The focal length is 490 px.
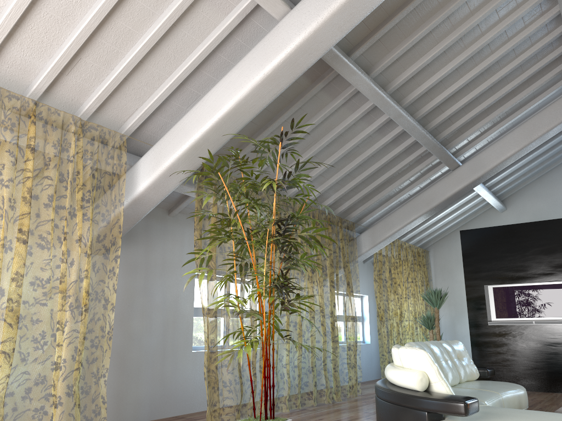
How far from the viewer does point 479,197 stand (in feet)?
29.9

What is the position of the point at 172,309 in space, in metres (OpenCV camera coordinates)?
(-1.24, 1.13, 5.55)

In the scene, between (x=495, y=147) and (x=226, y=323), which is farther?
(x=226, y=323)

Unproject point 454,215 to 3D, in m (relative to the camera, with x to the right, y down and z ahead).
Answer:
(3.41, 0.10, 9.60)

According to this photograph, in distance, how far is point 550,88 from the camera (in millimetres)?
6751

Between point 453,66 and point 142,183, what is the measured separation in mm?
3574

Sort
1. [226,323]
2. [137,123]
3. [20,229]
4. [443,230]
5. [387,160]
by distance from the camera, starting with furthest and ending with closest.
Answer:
[20,229]
[443,230]
[226,323]
[387,160]
[137,123]

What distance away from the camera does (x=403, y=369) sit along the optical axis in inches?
129

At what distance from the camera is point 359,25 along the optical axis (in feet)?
14.5

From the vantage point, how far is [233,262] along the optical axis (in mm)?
9023

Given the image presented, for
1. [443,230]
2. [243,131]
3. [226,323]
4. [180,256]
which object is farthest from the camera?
[443,230]

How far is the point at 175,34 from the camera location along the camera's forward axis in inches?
149

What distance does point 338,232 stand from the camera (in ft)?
38.0

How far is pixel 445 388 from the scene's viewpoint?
308cm

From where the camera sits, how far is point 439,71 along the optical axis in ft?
17.9

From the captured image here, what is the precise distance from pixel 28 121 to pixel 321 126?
6.68m

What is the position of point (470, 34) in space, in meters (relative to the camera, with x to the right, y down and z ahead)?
(2.00, -1.86, 5.13)

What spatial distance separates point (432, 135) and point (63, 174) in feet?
22.8

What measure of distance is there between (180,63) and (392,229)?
457 cm

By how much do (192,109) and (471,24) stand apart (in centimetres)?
297

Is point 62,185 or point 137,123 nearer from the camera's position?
point 137,123

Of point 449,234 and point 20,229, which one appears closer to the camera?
point 449,234

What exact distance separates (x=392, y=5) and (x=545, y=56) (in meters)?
2.84
